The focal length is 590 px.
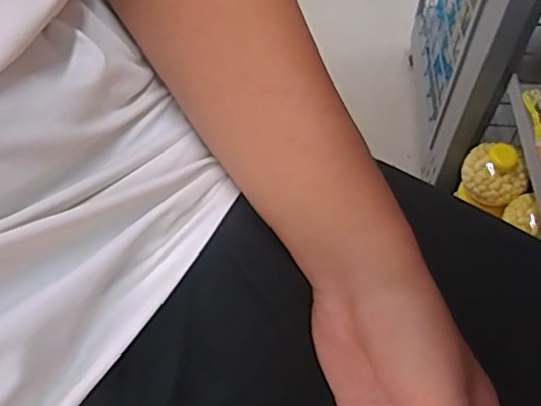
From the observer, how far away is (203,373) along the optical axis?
1.034 feet

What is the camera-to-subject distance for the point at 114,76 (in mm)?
287

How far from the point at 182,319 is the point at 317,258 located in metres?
0.07

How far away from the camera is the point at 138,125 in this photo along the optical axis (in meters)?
0.31

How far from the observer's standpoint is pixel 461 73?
773mm

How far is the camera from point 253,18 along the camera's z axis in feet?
0.95

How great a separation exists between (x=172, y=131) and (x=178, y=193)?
0.146ft

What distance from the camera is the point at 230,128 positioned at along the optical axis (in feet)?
0.98

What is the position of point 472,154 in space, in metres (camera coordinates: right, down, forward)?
(0.280, -0.069, 0.797)

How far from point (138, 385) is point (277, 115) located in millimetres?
145

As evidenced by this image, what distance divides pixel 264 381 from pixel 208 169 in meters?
0.12

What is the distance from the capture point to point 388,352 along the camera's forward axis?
26.7cm

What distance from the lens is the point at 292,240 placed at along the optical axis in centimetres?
30.3

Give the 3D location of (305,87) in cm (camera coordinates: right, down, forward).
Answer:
(1.8, -5.8, 29.2)

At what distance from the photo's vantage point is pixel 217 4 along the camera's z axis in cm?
28.7

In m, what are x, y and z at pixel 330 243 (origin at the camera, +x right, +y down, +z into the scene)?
(0.029, 0.019, 0.283)

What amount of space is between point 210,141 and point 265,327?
0.10 m
